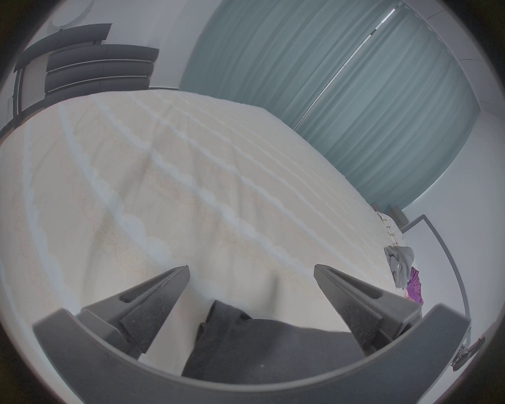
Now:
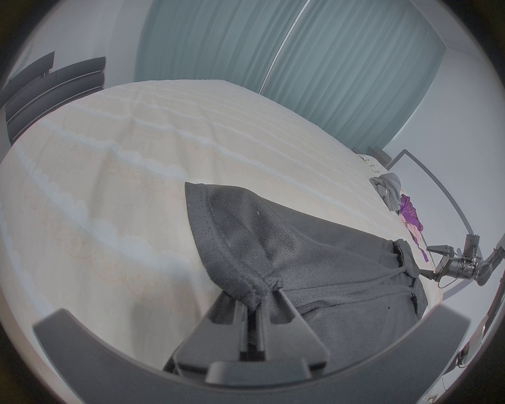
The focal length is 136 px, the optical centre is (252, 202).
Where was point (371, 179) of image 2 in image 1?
[386, 249]
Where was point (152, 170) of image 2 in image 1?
[155, 261]
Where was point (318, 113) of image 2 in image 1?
[347, 161]
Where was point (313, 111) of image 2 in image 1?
[342, 159]
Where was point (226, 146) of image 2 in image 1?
[252, 224]
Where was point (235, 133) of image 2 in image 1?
[265, 199]
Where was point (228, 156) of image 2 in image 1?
[251, 242]
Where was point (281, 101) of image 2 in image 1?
[314, 142]
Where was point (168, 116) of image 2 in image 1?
[193, 158]
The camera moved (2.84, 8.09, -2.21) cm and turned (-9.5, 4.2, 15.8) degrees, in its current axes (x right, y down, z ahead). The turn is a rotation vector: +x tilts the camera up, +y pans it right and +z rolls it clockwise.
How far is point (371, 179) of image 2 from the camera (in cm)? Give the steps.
In image 1: (386, 249)
Lens distortion: too large to triangulate
Depth ≈ 54.8 cm
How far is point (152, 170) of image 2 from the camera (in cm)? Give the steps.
In image 1: (155, 261)
Lens distortion: too large to triangulate
Depth ≈ 11.1 cm
